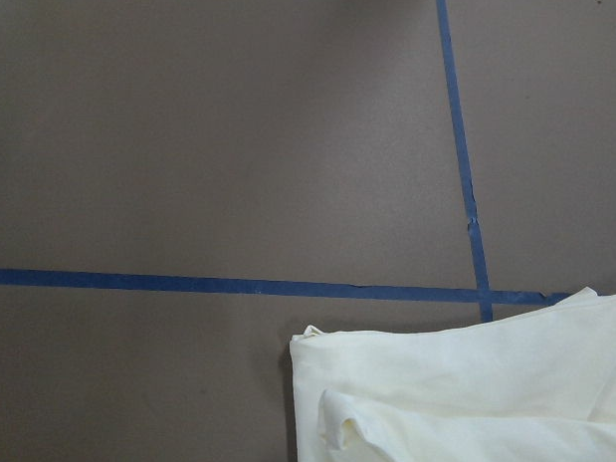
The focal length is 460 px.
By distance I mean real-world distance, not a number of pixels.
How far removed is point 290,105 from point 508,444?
288 mm

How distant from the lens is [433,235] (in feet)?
1.151

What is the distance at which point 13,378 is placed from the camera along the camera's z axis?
10.52 inches

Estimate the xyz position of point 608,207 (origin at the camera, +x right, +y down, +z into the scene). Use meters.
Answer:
(0.257, -0.020, 0.394)

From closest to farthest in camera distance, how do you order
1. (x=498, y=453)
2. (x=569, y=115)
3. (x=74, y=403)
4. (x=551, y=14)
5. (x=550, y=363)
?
1. (x=74, y=403)
2. (x=498, y=453)
3. (x=550, y=363)
4. (x=569, y=115)
5. (x=551, y=14)

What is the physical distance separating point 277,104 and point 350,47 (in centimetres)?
9.2

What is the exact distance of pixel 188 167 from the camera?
334 millimetres

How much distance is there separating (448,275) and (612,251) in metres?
0.153

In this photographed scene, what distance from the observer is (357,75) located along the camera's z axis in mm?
392

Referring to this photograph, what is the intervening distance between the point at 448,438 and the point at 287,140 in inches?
9.31

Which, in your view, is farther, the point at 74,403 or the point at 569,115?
the point at 569,115

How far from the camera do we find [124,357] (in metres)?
0.282

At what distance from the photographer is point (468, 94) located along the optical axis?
1.344ft

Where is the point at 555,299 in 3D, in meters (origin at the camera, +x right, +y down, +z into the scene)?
(0.189, 0.052, 0.352)

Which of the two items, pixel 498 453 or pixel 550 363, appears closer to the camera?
pixel 498 453

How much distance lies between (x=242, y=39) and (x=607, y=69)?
356mm

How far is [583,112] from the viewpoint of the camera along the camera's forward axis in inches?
16.86

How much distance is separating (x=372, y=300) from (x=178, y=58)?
23.9 centimetres

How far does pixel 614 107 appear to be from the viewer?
1.438 ft

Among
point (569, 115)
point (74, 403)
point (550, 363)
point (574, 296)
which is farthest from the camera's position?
point (569, 115)

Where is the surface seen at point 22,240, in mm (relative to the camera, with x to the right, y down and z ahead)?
(-182, 6, 295)

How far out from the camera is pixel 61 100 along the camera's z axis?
1.097 ft
